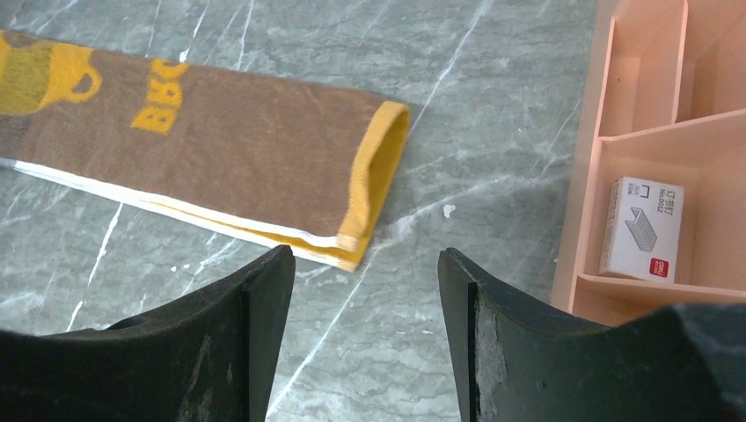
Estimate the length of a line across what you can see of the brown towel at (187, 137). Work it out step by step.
Real span ~ 13.1 cm
Opposite edges: (165, 213), (208, 67)
Span in the image = sqrt((208 - 165)**2 + (213 - 67)**2) = 152 px
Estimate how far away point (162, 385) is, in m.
0.060
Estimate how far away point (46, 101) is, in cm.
34.6
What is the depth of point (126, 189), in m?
0.305
